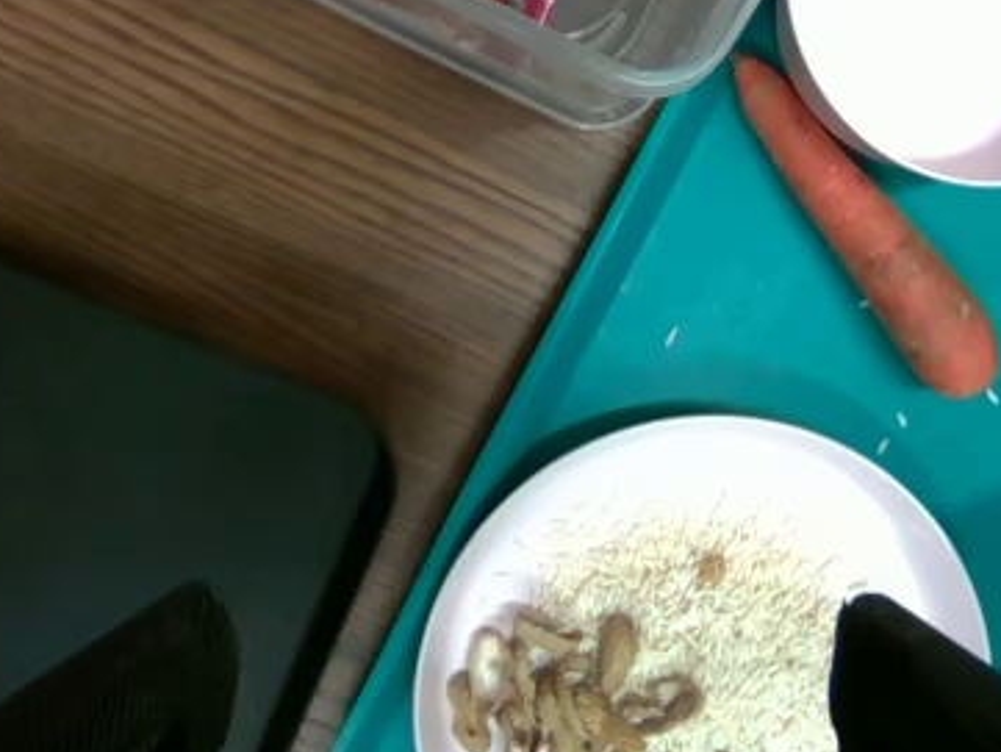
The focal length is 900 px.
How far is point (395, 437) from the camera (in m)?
0.298
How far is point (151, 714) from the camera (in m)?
0.076
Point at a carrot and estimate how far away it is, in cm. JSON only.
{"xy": [927, 306], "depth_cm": 27.8}
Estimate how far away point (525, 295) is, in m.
0.298
